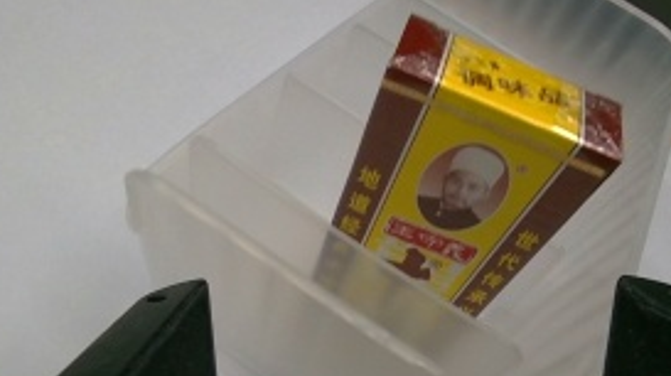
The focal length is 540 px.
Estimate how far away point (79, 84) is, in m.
0.253
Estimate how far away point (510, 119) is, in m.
0.124
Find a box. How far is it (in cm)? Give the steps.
Pixel: (490, 148)
Edge pixels: (365, 131), (565, 217)
Span in the image = √((565 − 365)² + (217 − 131)²) = 218 px
Real span ≈ 5.8 cm
Depth = focal length × real span / span in the image = 540 × 5.8 / 218 = 14.4 cm
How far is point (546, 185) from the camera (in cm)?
13.6
